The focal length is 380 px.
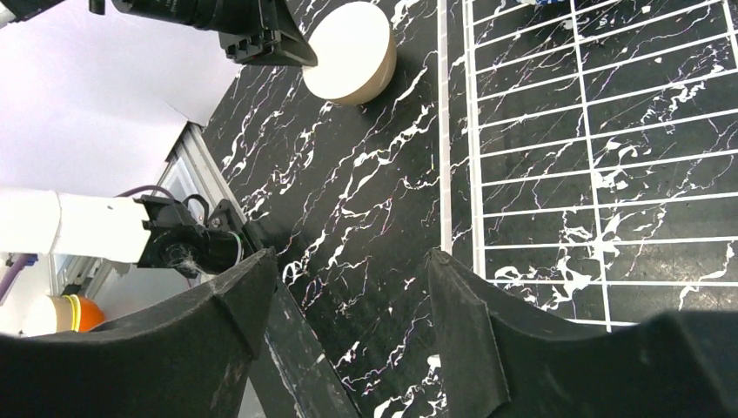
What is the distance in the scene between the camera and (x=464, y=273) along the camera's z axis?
0.366 feet

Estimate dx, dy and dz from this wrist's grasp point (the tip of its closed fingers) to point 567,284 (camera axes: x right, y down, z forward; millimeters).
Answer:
(166, 40, 151)

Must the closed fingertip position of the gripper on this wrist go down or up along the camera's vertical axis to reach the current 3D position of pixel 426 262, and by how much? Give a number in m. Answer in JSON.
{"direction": "down", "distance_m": 0.032}

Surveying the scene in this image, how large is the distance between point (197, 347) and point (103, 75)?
682 millimetres

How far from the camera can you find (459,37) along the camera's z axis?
40.8 cm

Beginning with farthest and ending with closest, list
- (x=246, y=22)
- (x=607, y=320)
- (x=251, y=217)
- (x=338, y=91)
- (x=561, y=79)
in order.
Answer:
(x=251, y=217) → (x=338, y=91) → (x=246, y=22) → (x=561, y=79) → (x=607, y=320)

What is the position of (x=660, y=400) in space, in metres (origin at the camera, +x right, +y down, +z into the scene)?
(0.029, 0.019, 0.037)

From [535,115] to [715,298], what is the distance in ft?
0.623

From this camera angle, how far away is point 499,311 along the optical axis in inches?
3.21

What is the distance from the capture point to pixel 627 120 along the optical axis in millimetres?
299

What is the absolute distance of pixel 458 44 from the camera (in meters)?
0.407

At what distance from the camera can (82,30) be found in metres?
0.540

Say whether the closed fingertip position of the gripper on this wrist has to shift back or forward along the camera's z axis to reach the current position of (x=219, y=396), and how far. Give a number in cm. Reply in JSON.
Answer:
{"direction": "back", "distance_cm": 5.7}

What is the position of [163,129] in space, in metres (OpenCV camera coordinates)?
(-0.382, -0.155, 0.694)

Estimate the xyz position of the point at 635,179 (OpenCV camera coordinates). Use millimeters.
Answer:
(205, -25, 287)

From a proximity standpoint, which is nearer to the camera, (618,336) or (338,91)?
(618,336)

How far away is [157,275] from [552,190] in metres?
0.651

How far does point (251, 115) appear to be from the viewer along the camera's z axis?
0.611 meters

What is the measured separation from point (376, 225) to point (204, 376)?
341 mm

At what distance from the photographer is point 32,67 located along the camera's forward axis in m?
0.538

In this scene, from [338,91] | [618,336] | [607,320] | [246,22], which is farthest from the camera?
[338,91]

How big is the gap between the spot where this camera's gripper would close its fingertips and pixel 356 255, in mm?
282

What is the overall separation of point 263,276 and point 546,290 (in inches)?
10.09

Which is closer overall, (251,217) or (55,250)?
(55,250)

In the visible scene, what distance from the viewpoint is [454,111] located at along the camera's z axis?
1.290ft

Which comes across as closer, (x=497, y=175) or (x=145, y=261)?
(x=497, y=175)
